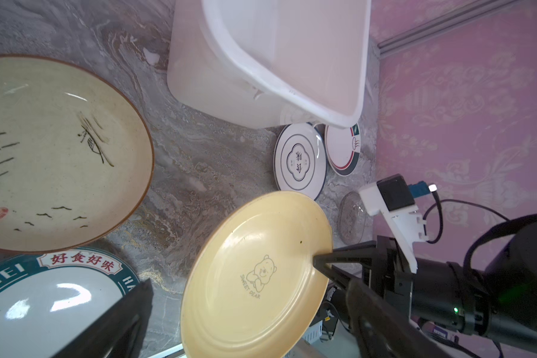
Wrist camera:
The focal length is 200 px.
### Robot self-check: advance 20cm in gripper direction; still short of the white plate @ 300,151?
yep

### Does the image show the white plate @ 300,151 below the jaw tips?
nope

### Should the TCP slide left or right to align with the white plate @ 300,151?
right

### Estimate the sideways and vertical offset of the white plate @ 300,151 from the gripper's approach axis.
12.2cm right, 7.1cm down

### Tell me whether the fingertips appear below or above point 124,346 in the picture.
above

